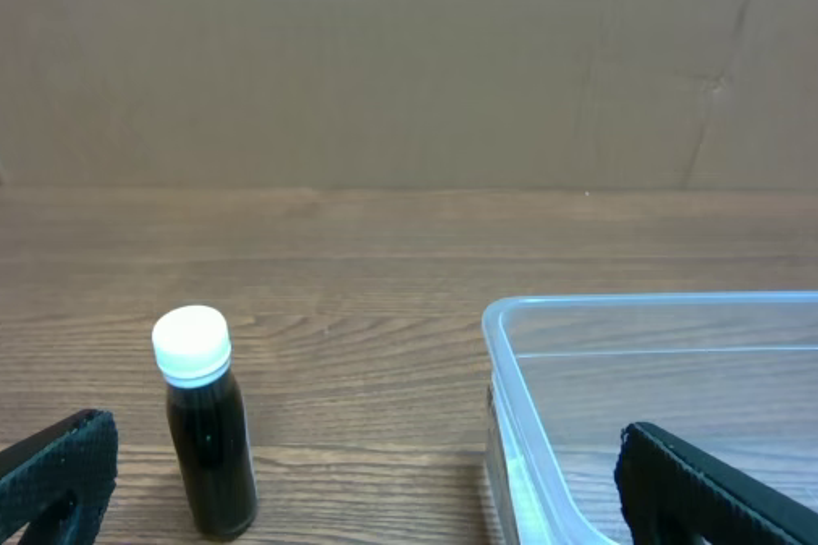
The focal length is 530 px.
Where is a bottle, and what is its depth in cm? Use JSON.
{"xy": [189, 333], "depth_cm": 20.7}
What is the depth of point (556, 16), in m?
0.524
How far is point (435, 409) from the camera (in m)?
0.322
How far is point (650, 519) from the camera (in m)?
0.085
